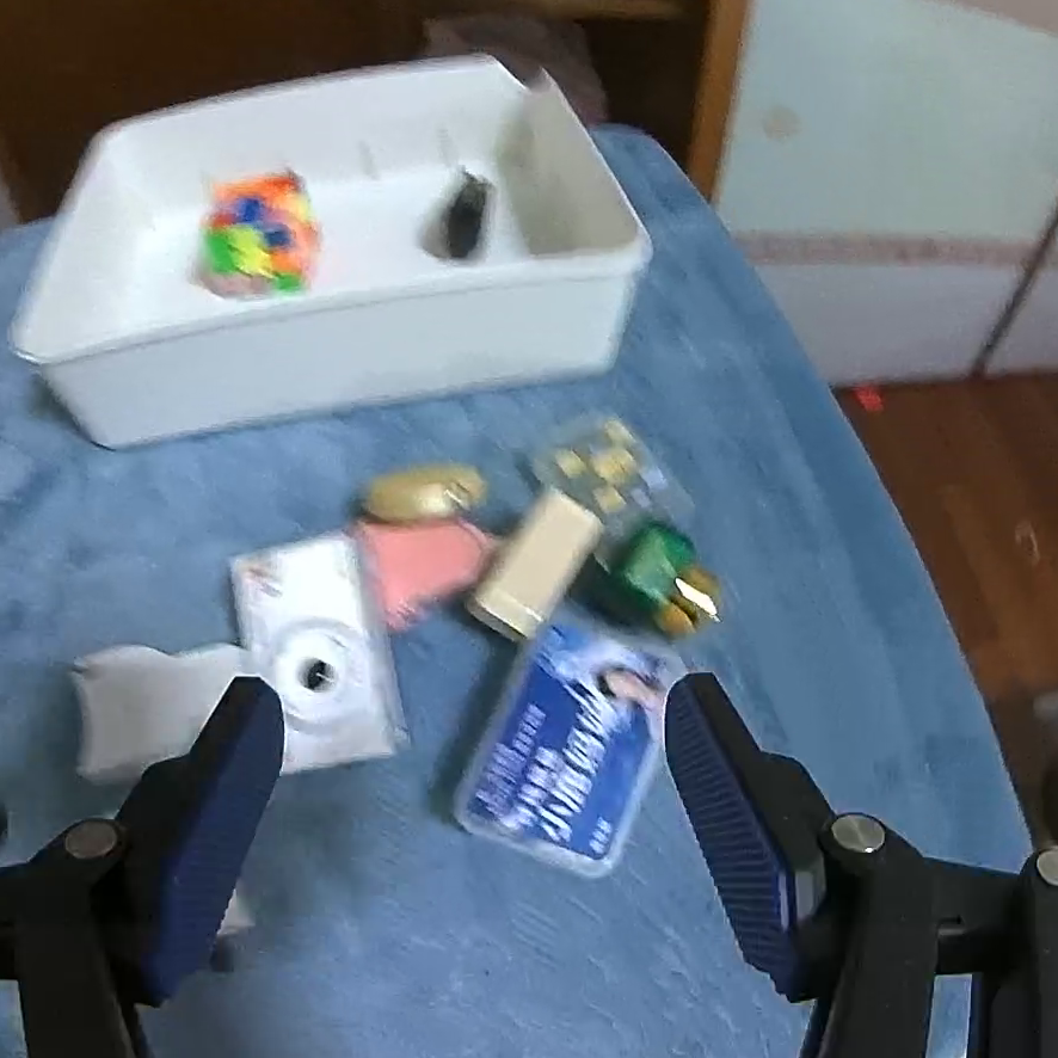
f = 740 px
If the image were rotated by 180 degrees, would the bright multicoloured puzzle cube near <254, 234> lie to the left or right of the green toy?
Right.
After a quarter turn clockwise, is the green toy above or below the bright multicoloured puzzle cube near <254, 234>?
Below.
